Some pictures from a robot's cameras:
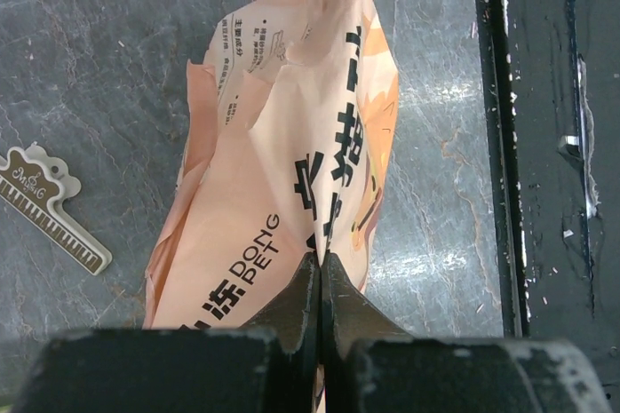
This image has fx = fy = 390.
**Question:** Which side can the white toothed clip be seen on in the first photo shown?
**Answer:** left

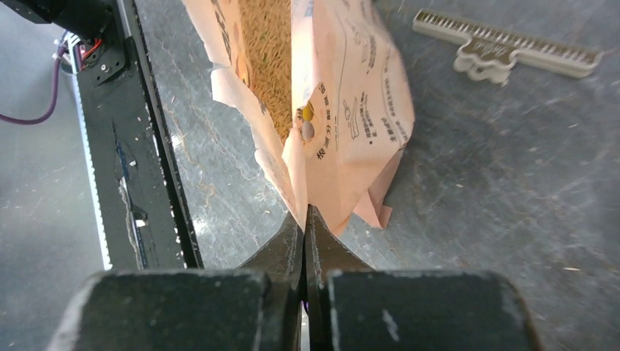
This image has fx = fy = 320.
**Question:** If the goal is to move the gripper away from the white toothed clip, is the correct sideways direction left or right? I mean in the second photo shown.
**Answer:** left

